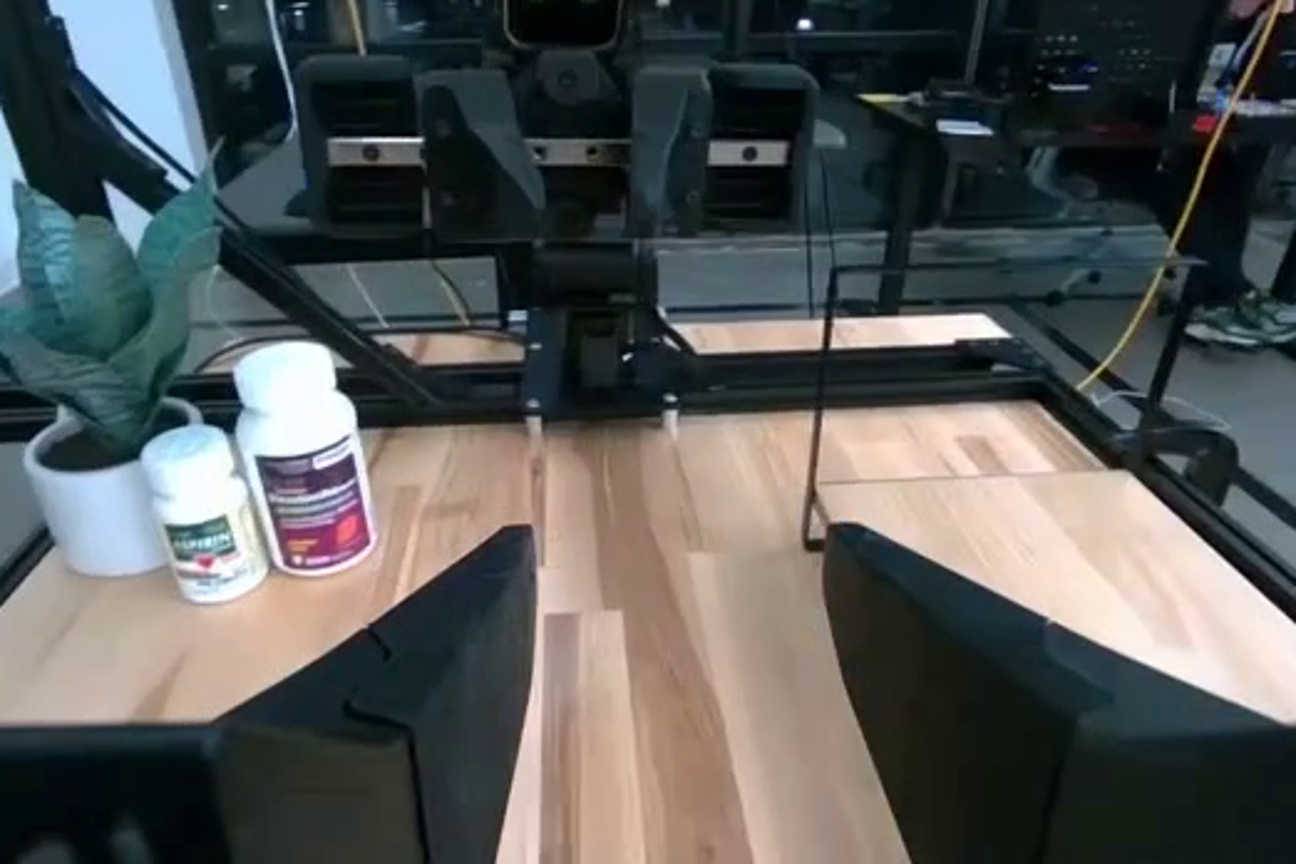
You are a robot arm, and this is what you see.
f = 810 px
In real life, the one that is shorter in length out of the white cap at 284,371 and the larger white bottle is the white cap.
compared to the green spiky plant, the white cap at 284,371 is more to the right in this shot.
In the frame, the larger white bottle relative to the white pot at 95,505 is on the right.
Vertical direction in the photo, the white cap at 284,371 to the white pot at 95,505: down.
Vertical direction in the photo, the green spiky plant to the white pot at 95,505: down.
